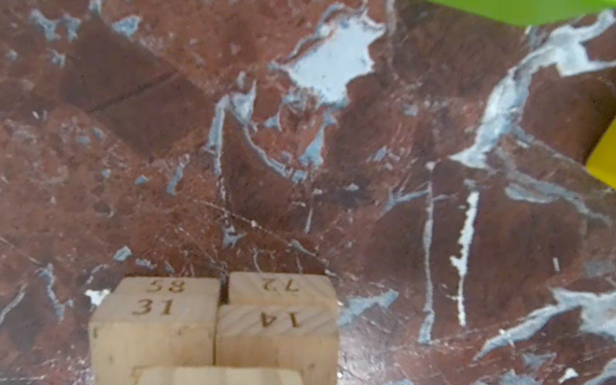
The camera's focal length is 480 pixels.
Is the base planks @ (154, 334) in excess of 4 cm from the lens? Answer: yes
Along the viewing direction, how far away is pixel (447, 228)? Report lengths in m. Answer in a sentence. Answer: The z-distance from the camera to pixel (447, 228) is 0.125 m.
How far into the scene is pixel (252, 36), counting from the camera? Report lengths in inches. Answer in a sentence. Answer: Relative to the camera, pixel (252, 36) sits at a depth of 4.4 in.
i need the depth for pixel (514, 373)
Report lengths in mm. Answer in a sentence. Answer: The distance between the lens and pixel (514, 373) is 135 mm.
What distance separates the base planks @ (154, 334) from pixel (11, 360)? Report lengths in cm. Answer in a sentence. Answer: The actual distance between the base planks @ (154, 334) and pixel (11, 360) is close to 5.7 cm.
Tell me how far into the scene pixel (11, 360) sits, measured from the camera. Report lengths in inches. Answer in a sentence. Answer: The range from the camera to pixel (11, 360) is 4.5 in.
